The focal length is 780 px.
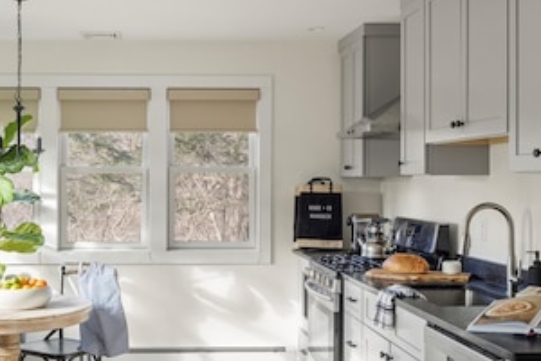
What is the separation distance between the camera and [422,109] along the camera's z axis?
432 cm

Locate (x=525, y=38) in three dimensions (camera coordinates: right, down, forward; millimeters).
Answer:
(967, -537, 3169)

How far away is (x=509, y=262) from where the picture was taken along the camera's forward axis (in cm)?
363

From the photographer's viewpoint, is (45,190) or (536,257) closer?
(536,257)

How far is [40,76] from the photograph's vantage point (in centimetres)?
576

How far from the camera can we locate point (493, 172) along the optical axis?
4231 millimetres

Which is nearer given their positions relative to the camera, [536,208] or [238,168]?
[536,208]

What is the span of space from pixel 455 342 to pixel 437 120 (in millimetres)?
1590

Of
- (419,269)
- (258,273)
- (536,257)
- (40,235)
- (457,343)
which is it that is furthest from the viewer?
(258,273)

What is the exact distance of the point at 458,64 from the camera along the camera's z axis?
3.81 m

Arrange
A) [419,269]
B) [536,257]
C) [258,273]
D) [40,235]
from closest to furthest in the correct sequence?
[536,257] < [419,269] < [40,235] < [258,273]

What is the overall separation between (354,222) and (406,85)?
4.70 ft

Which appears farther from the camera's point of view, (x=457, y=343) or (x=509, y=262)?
(x=509, y=262)

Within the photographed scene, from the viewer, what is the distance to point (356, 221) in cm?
571

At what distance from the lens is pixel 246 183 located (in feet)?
19.9

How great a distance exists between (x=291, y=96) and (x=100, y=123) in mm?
1454

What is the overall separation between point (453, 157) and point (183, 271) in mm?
2407

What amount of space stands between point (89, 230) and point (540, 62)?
3.79m

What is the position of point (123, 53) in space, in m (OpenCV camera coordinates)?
(-1.11, -0.95, 5.85)

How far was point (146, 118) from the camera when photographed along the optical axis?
19.3ft

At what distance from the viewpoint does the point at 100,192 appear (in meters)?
5.90

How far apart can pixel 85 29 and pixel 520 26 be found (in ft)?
10.2

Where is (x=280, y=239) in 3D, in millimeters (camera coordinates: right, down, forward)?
(69, 448, 5974)
